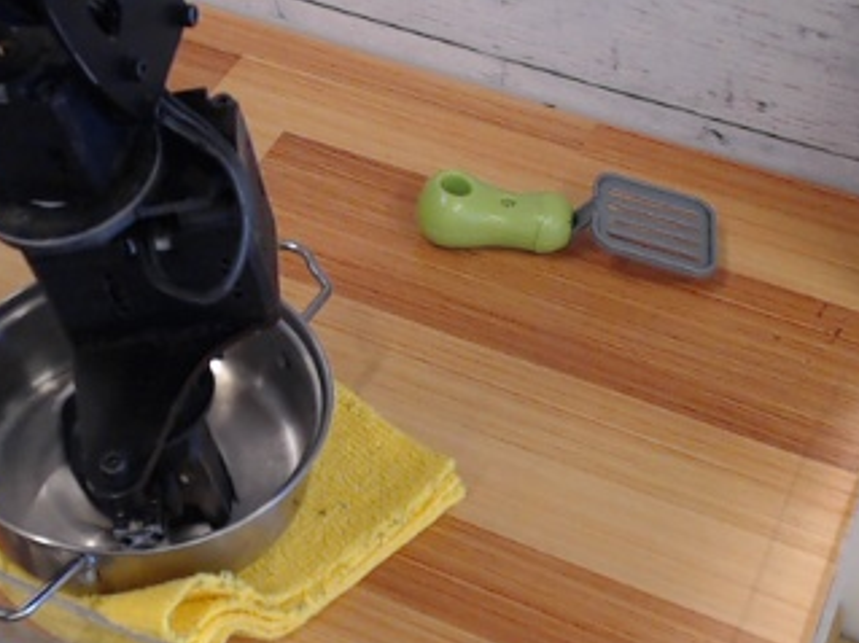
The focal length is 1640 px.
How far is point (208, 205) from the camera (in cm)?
31.7
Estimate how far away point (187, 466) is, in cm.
35.2
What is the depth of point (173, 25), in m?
0.32
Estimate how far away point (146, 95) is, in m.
0.31
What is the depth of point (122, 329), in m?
0.35
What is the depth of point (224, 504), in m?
0.38
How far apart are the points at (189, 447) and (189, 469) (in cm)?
0.5
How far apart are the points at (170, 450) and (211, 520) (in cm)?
3.4
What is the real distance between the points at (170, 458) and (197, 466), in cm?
0.7
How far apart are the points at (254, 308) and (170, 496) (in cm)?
4.9
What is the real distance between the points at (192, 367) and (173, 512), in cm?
5.7
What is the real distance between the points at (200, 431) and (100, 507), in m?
0.03
